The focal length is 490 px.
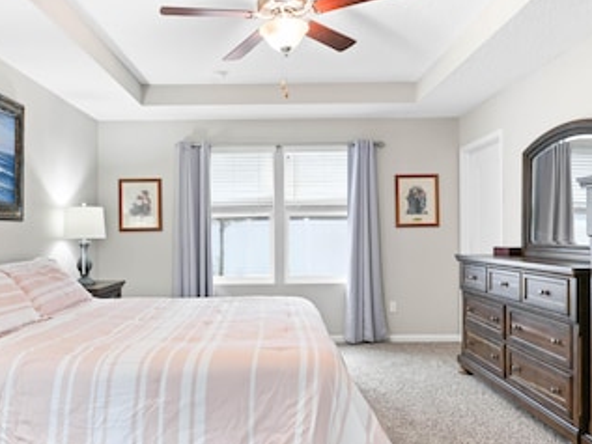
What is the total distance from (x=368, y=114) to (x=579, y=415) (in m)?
3.41

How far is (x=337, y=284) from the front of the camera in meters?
5.30

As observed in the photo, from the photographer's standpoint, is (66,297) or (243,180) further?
(243,180)

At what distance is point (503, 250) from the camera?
3989 millimetres

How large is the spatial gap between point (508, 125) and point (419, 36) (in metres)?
1.25

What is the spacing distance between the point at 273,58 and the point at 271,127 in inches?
52.1

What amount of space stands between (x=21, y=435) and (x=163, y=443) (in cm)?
55

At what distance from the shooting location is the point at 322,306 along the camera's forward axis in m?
5.28

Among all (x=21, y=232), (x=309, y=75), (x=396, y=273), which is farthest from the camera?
(x=396, y=273)

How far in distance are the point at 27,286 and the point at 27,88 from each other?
66.1 inches

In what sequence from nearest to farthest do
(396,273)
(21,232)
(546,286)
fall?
(546,286) → (21,232) → (396,273)

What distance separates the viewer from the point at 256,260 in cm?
534

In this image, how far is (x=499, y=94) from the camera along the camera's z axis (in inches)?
176

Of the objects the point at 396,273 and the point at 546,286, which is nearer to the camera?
the point at 546,286

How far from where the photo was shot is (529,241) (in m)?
3.97

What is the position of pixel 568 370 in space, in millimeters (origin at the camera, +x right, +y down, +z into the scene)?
(1466, 807, 2700)

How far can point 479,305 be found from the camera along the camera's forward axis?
12.6ft

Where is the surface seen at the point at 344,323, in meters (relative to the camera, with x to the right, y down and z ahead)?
(0.51, 1.10, 5.26)

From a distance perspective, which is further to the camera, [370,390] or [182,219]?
[182,219]

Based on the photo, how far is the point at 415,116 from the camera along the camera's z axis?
17.3ft

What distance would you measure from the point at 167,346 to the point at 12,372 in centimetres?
60

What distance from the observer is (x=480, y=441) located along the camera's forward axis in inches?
110

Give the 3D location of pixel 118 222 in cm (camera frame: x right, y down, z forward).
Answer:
(-193, 1, 517)
